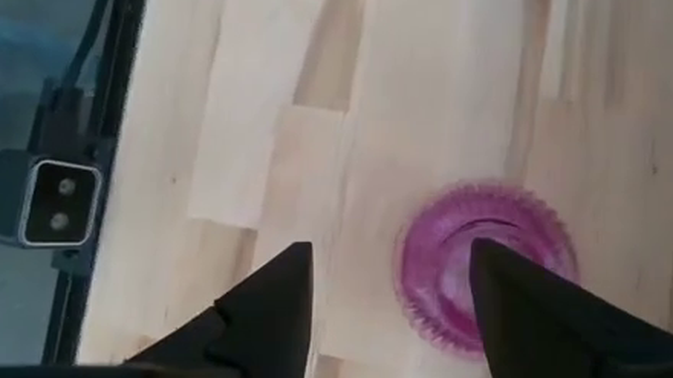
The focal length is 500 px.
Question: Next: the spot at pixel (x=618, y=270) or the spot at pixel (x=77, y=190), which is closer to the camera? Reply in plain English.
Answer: It's the spot at pixel (x=618, y=270).

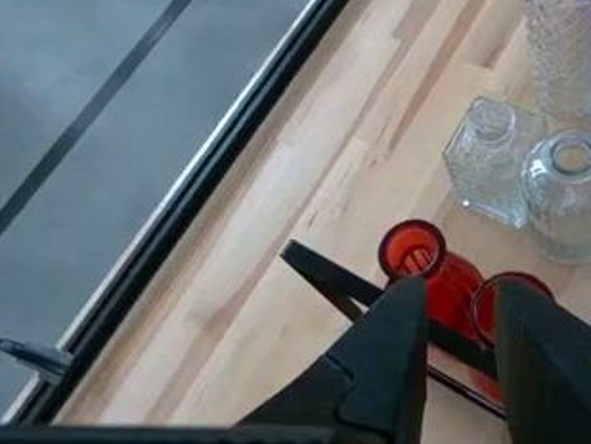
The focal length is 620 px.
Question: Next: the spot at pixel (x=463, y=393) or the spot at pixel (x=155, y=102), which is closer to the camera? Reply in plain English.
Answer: It's the spot at pixel (x=463, y=393).

